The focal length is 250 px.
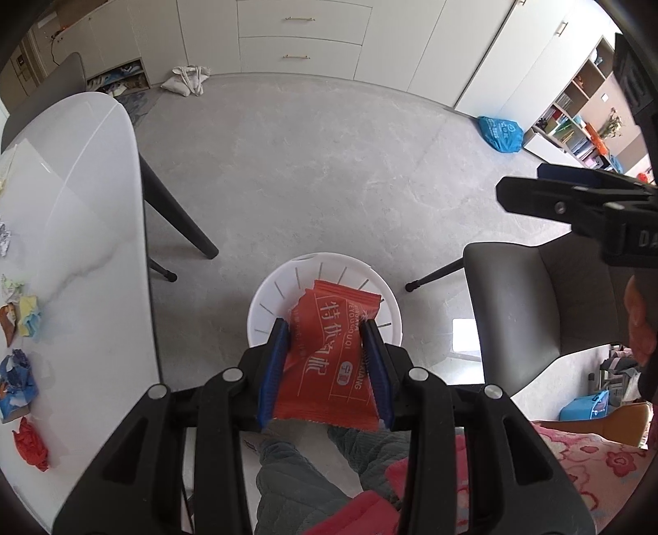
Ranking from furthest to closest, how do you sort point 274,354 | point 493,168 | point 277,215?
1. point 493,168
2. point 277,215
3. point 274,354

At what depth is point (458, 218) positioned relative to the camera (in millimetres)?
1172

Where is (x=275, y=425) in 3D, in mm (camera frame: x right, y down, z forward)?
(-178, 568, 777)

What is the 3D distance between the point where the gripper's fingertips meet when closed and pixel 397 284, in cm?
92.8

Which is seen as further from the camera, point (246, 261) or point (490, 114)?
point (490, 114)

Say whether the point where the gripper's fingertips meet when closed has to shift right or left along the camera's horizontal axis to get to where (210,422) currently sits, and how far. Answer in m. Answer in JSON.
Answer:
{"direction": "left", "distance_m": 0.031}

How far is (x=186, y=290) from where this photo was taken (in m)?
0.889

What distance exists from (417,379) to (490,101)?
2167mm

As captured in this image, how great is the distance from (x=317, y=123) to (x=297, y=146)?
22.5 cm

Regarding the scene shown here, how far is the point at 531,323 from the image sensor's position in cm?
54.3

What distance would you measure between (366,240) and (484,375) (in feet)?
2.309

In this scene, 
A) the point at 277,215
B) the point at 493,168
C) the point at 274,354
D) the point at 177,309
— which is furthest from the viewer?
the point at 493,168

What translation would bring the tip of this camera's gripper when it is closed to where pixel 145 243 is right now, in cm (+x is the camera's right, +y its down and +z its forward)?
(-16.0, -5.7, 5.5)

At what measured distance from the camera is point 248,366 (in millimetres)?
85

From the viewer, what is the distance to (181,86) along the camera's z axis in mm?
1212

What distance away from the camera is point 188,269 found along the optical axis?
917 millimetres

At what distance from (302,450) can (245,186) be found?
1.119 meters

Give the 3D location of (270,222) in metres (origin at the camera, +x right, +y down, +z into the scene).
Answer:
(-0.223, -0.191, 1.024)

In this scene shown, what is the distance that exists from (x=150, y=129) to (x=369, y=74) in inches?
58.36

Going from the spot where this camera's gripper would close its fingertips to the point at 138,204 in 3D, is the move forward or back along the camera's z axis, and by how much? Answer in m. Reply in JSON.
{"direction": "forward", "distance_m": 0.058}

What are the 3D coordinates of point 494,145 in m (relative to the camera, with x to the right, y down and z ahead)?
(1.281, -0.923, 1.434)

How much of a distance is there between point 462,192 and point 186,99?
6.088 feet

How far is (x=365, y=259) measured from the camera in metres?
1.026

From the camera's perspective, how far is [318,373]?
10.1 cm

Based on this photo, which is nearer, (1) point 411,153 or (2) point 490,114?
(1) point 411,153

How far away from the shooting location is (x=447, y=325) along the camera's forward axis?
0.989m
